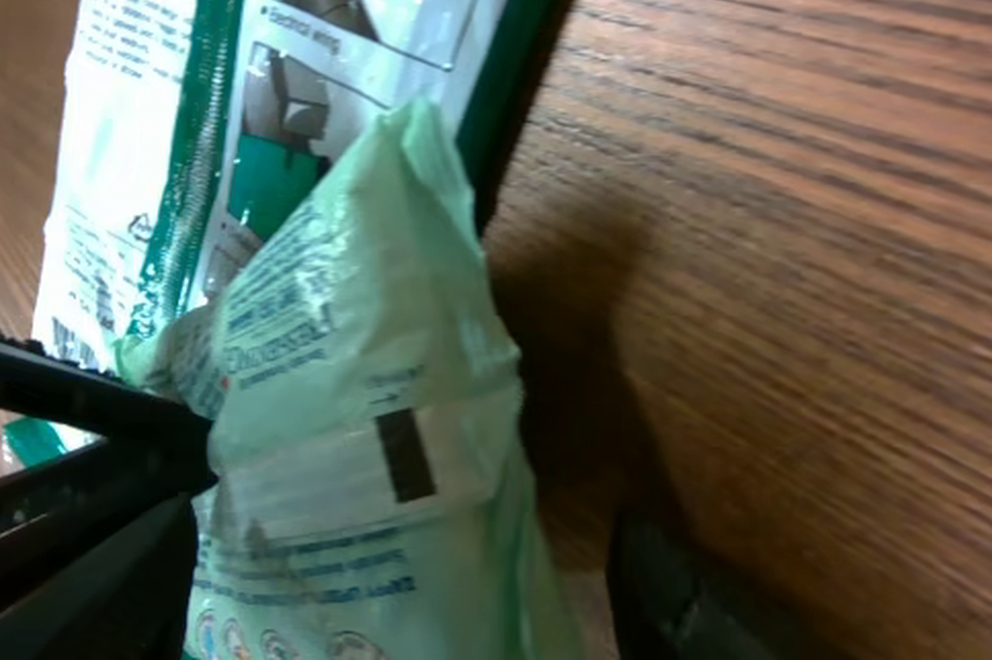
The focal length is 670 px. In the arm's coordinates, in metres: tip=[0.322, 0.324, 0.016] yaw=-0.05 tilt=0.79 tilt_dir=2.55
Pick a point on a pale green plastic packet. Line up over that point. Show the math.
Pale green plastic packet: pixel (374, 558)
Spot straight below the gripper: (400, 532)
Offset right in the picture ≈ 0.000 m
Offset up in the picture ≈ -0.002 m
Picture right, in the arm's axes = (cos(yaw), sin(yaw)) = (cos(-0.05), sin(-0.05)) = (0.999, -0.050)
Picture up, in the arm's axes = (-sin(yaw), cos(yaw)) = (0.050, 0.999)
Move = offset right × picture right + offset up × picture up = 0.000 × (0.999, -0.050) + (-0.002) × (0.050, 0.999) = (0.000, -0.002) m
New position = tip + move = (0.322, 0.324) + (0.000, -0.002) = (0.322, 0.322) m
Distance to move = √(0.000² + (-0.002)²) = 0.002 m
Lined up to begin with (within 0.02 m)? 0.002 < 0.02, so yes
